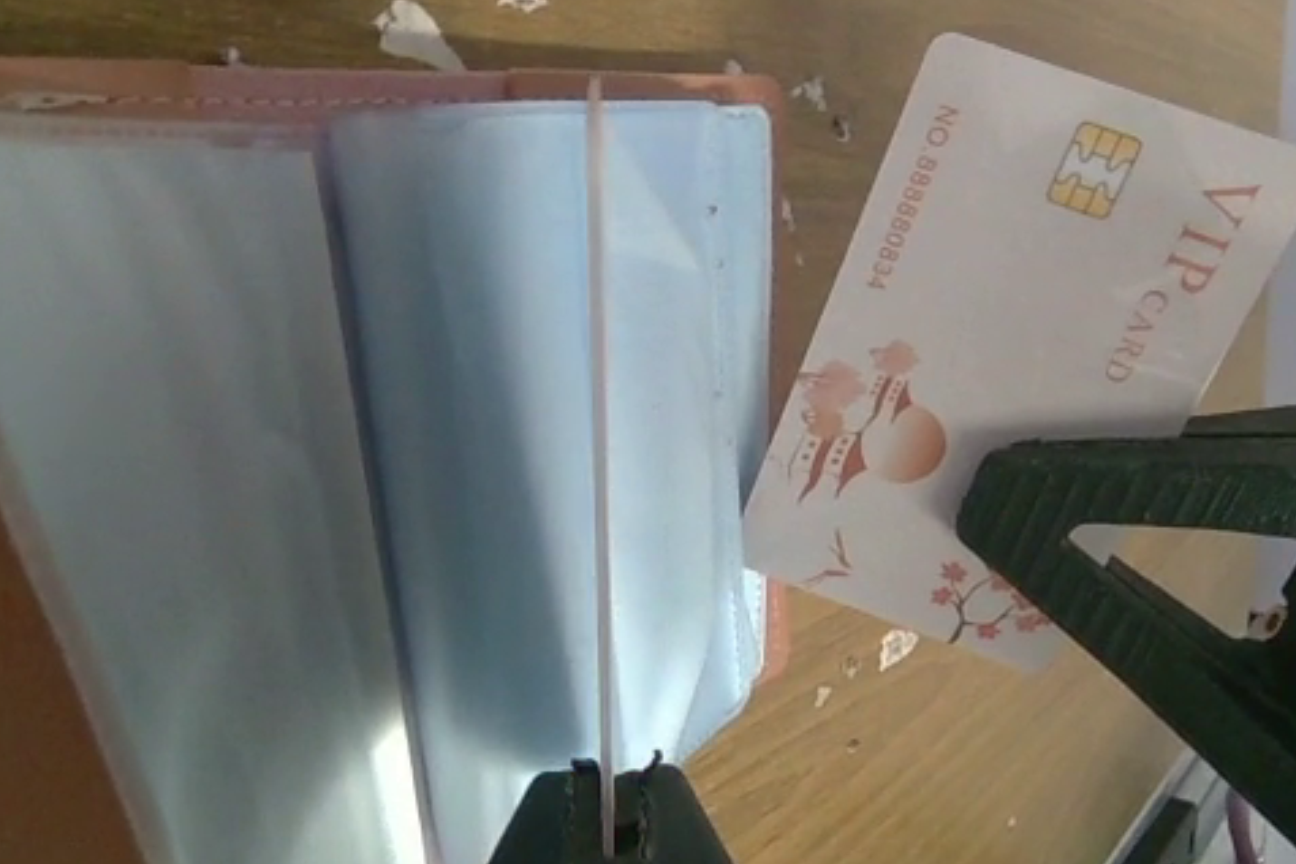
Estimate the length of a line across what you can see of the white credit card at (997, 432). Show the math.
True size ≈ 8.4 cm
Edges: (919, 631), (1132, 93)
Size in the image = √((1132 − 919)² + (631 − 93)²) = 579 px
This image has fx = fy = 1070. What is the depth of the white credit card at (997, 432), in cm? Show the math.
Distance from the camera = focal length × true size ÷ size in the image = 1070 × 8.4 ÷ 579 = 15.5 cm
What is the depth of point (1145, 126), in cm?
14.1
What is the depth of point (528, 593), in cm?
13.1
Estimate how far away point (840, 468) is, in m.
0.16
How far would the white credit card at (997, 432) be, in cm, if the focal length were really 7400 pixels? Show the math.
Distance from the camera = focal length × true size ÷ size in the image = 7400 × 8.4 ÷ 579 = 107.4 cm
